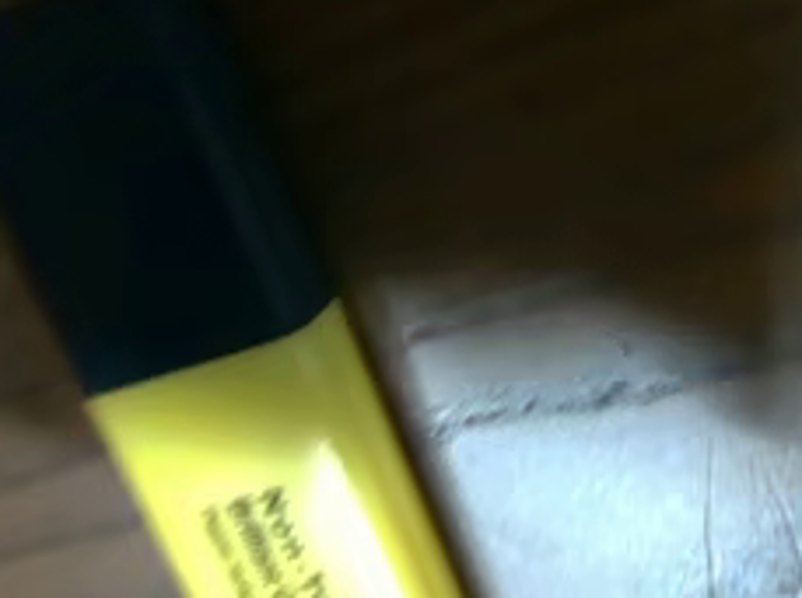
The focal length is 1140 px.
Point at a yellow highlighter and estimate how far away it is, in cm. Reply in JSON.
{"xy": [89, 78], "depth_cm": 9.1}
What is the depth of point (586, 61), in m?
0.10
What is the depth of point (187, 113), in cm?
9.2
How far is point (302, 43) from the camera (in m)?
0.10
